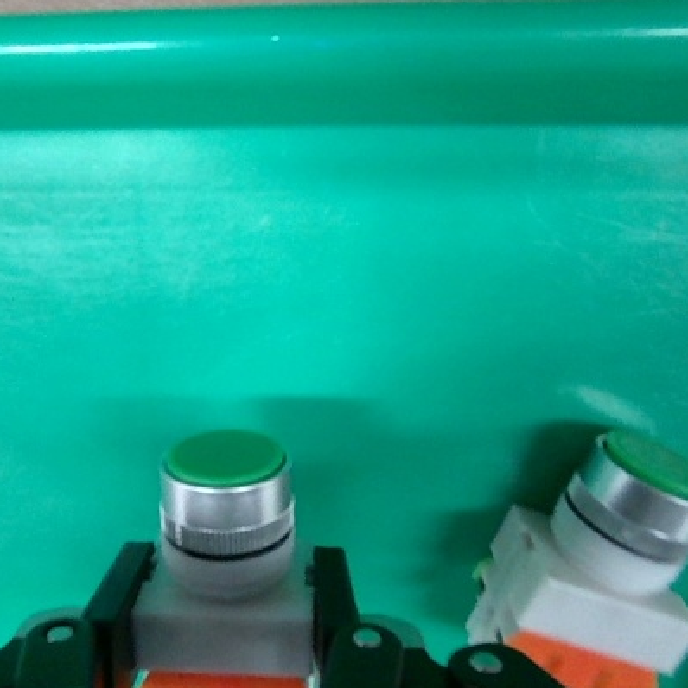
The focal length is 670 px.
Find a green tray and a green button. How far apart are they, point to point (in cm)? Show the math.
Green tray: pixel (427, 244), depth: about 15.2 cm
Green button: pixel (227, 457), depth: about 14.2 cm
Offset across the image: about 6.5 cm
Depth offset = 15.2 - 14.2 = 1.0 cm
Total distance = sqrt(offset across the image^2 + depth offset^2) = sqrt(6.5^2 + 1.0^2) = 6.6 cm
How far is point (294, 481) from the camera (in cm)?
17.7
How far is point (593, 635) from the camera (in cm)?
14.8
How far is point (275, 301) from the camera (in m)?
0.160
